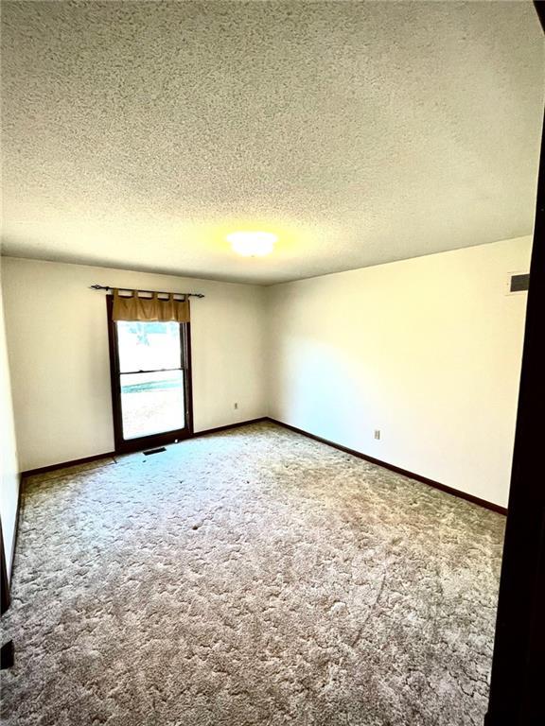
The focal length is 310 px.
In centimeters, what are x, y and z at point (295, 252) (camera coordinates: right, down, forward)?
(23, -109, 308)

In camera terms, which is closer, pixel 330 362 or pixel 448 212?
pixel 448 212

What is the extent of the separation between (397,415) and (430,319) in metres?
1.11

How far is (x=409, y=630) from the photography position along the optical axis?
1.67 meters

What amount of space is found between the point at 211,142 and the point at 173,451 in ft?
12.1

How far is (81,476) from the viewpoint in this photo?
3438 mm

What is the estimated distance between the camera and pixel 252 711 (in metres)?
1.30

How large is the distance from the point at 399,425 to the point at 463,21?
3.26m

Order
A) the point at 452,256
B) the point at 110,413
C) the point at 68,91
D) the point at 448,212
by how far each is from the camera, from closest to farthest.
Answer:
the point at 68,91 < the point at 448,212 < the point at 452,256 < the point at 110,413

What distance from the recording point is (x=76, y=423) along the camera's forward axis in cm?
372

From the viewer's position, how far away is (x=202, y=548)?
231 cm

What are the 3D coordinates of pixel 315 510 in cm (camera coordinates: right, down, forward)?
(39, 134, 281)

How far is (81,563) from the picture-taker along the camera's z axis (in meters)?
2.17

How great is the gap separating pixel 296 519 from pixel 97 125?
9.38 ft

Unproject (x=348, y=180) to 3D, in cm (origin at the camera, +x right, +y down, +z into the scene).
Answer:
(41, -98, 166)

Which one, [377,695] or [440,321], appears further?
[440,321]

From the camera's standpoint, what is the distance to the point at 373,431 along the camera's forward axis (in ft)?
12.4

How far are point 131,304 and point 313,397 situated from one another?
9.13ft

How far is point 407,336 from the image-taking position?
11.1 ft

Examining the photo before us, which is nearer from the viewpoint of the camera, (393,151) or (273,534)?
(393,151)

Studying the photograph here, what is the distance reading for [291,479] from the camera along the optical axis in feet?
11.2

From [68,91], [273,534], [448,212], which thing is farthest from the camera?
[273,534]

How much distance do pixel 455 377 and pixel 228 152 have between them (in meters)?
2.78
